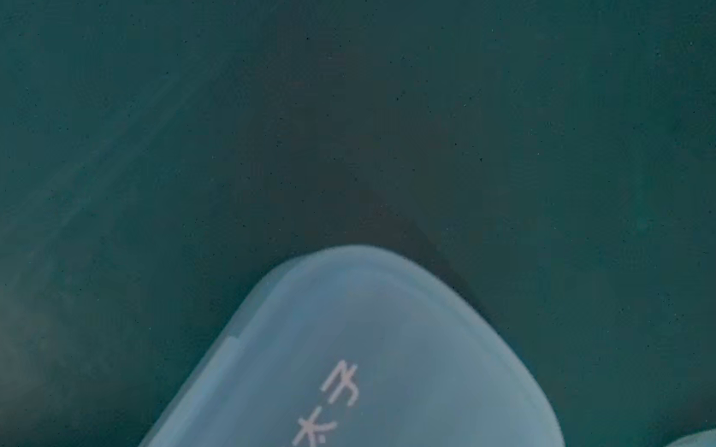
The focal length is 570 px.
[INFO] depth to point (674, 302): 153 mm
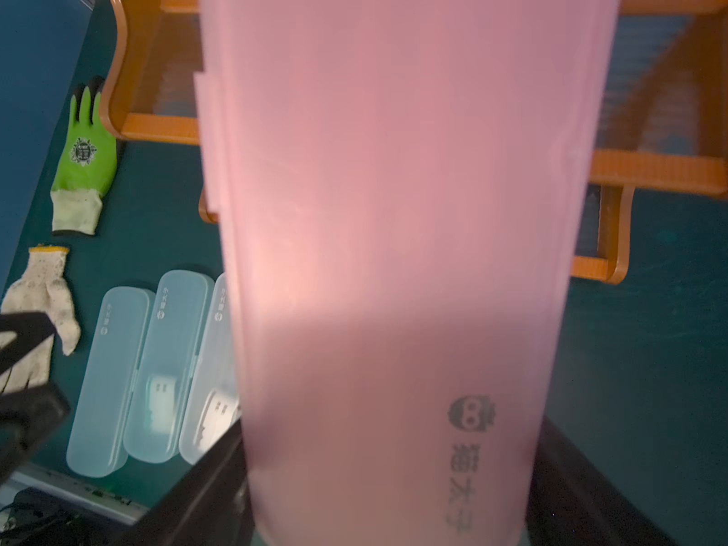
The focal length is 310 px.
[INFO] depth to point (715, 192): 188 mm
